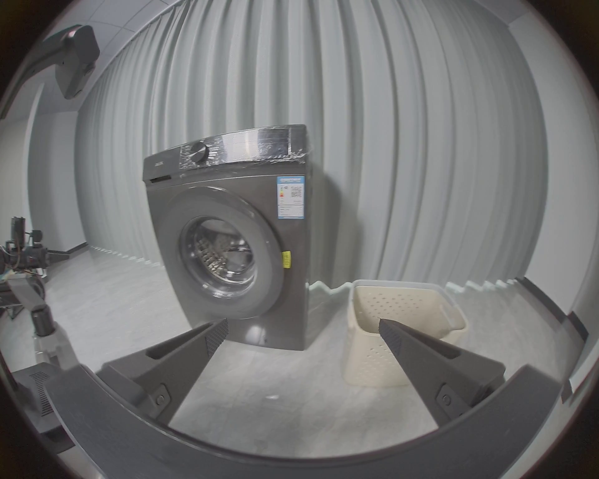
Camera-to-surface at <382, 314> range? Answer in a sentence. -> The camera is separated from the surface at <382, 314> by 0.607 m.
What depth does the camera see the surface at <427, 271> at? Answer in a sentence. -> The camera is separated from the surface at <427, 271> by 0.916 m.
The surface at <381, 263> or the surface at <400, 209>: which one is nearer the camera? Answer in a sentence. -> Between the surface at <381, 263> and the surface at <400, 209>, the one that comes first in depth is the surface at <400, 209>.
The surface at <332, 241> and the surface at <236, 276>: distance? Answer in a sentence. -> The vector from the surface at <332, 241> to the surface at <236, 276> has a length of 0.574 m.
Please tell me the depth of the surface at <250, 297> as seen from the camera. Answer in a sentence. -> The image puts the surface at <250, 297> at a depth of 0.546 m.
